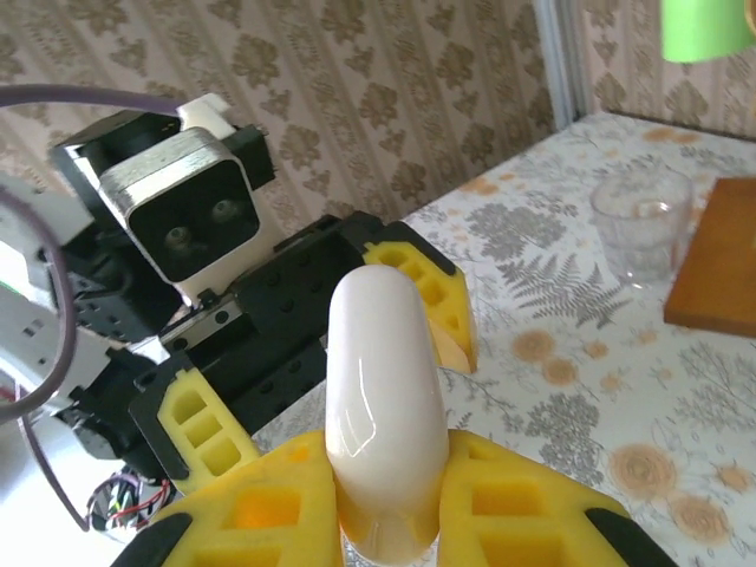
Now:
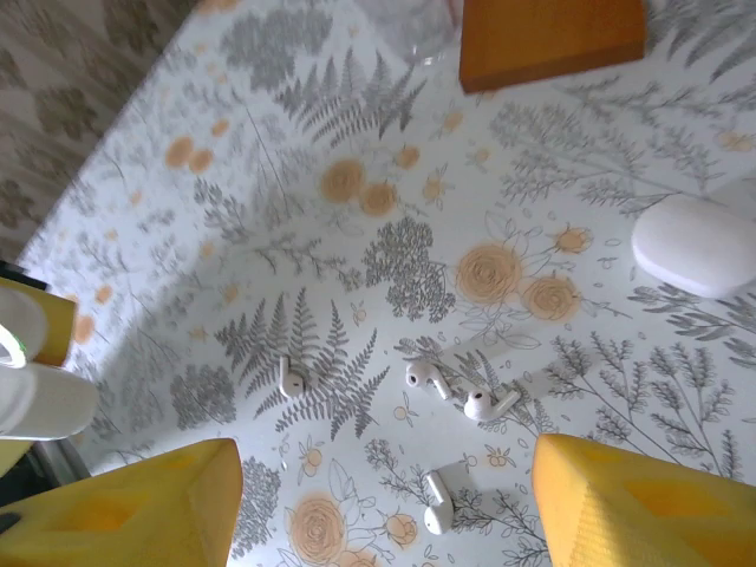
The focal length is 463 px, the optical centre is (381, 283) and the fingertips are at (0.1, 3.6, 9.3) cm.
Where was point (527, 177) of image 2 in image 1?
[704, 407]
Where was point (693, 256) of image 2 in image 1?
out of view
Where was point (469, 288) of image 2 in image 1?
[619, 476]
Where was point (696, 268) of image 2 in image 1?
out of view
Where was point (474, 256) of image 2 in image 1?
[632, 451]
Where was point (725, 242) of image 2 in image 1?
out of view
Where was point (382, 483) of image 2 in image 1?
out of view
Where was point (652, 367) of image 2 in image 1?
out of view
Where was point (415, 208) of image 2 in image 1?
[589, 391]
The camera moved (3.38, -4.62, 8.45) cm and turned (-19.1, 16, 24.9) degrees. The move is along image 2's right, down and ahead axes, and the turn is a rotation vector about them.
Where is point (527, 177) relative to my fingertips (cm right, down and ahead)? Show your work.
Same point in image 1: (704, 407)
Lens distortion: small
Without the rotation = (704, 407) rotated by (19.1, -16, -24.9) degrees = (532, 145)
Parallax in y = 145 - 177 = -32 px
Pixels from centre = 145 - 283 = -138 px
Depth = (focal length · move down - pixels from centre · move ahead) / parallax = (463 · (-4.62) - (-138) · 8.45) / (-32) = (-2139.06 - (-1166.1)) / (-32) = -972.96 / (-32) = 30.4 cm
Right of the camera = (x - centre x) · depth / focal length = (527 - 381) · 30.4 / 463 = 9.6 cm
Down from the camera = (y - centre y) · depth / focal length = (177 - 283) · 30.4 / 463 = -7.0 cm
Offset = (right, down, depth) - fingertips = (9.6, -7.0, 30.4) - (0.1, 3.6, 9.3) = (9.5, -10.6, 21.1) cm
Between the fingers? no
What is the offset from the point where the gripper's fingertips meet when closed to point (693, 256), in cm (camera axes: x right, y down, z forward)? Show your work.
Same point in image 1: out of view, so can't triangulate
Depth ≈ 22.7 cm
Right of the camera ≈ 15.5 cm
Down from the camera ≈ -1.3 cm
Offset = (right, down, depth) - fingertips = (15.5, -1.3, 22.7) - (0.1, 3.6, 9.3) = (15.4, -4.9, 13.4) cm
Between the fingers? no
